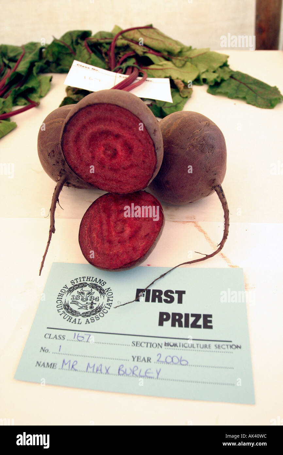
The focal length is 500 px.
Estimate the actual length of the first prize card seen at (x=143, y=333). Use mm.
143 millimetres.
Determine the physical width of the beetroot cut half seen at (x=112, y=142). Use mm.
74 millimetres.
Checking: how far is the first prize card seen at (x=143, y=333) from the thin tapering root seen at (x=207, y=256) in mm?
75 millimetres.
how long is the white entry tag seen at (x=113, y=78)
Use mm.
109 millimetres.
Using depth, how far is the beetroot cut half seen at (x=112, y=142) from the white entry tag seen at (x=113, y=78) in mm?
205 millimetres.
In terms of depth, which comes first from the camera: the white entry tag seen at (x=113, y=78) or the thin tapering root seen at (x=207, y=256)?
The thin tapering root.
